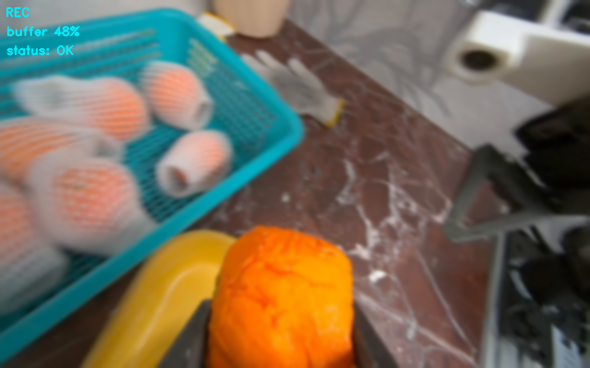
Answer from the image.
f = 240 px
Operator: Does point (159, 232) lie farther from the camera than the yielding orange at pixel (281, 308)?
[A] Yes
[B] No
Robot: [A] Yes
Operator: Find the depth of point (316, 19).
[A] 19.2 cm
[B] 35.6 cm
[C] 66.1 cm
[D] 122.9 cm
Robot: [C] 66.1 cm
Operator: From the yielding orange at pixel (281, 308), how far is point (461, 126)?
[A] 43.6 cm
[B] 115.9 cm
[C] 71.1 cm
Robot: [C] 71.1 cm
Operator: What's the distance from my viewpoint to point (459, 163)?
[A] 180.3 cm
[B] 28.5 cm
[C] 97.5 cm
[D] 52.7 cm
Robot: [D] 52.7 cm
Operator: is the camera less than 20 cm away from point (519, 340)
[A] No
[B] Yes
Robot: [A] No
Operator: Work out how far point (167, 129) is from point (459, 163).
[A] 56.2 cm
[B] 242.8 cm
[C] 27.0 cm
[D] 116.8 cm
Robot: [A] 56.2 cm
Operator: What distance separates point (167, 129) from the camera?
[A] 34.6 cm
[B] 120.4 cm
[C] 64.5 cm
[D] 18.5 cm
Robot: [A] 34.6 cm
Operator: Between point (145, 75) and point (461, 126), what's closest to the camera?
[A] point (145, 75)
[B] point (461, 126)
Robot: [A] point (145, 75)
